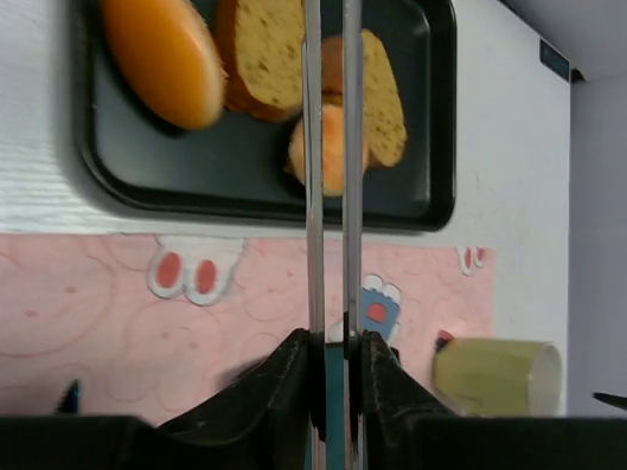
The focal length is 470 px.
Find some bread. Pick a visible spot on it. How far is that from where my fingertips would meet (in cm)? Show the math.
Where the fingertips would meet: pixel (336, 341), depth ≈ 14.9 cm
Bread: pixel (161, 44), depth ≈ 24.2 cm
Forward = object depth − fingertip depth = 24.2 − 14.9 = 9.3 cm
Right of the fingertips ≈ -9.5 cm
Down from the fingertips ≈ -14.5 cm
Total distance = √(forward² + right² + down²) = √(9.3² + (-9.5)² + (-14.5)²) = 19.7 cm
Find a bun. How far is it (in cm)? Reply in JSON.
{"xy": [332, 113], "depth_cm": 34.3}
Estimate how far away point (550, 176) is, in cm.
68.6
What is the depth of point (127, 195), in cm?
25.8
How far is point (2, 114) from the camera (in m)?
0.231
